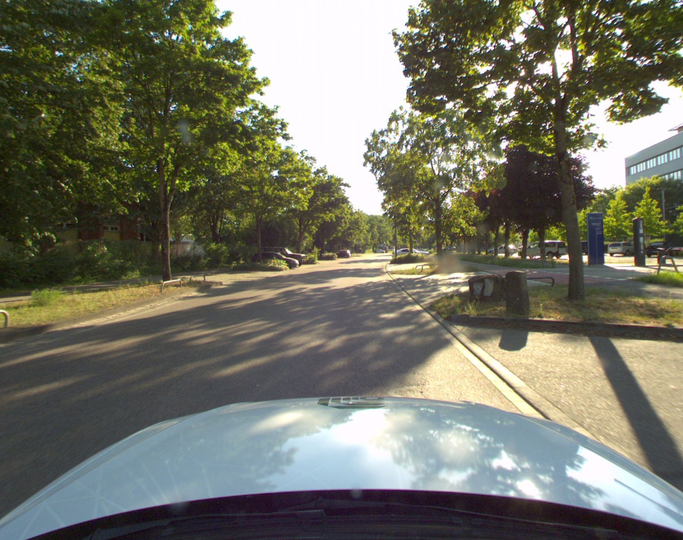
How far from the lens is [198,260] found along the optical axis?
32.7 meters

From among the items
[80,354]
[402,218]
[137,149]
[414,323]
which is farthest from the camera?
[402,218]

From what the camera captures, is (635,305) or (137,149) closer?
(635,305)

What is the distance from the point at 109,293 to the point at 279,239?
136 ft

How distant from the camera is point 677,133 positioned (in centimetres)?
6438

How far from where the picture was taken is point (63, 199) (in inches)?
572

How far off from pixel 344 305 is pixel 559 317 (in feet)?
16.4

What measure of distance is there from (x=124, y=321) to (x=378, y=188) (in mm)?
33983

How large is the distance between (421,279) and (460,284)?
11.3 feet

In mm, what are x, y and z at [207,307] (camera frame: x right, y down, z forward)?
(-3584, 976, 11101)

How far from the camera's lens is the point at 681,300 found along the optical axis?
834 centimetres

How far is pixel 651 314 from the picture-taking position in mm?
7211

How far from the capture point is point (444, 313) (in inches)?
345

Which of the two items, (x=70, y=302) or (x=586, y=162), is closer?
(x=70, y=302)

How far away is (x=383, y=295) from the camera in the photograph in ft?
41.6

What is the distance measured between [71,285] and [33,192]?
7017mm

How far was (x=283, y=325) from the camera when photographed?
26.2 ft

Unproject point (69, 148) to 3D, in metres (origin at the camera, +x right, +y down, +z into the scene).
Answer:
(-9.35, -4.15, 13.87)

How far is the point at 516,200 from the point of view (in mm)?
32107

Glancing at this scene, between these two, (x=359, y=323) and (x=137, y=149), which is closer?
(x=359, y=323)

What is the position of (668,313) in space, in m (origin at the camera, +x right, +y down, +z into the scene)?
(5.70, 0.75, 7.10)

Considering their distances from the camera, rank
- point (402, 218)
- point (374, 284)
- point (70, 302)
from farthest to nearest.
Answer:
point (402, 218) → point (374, 284) → point (70, 302)

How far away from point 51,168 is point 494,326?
1542cm
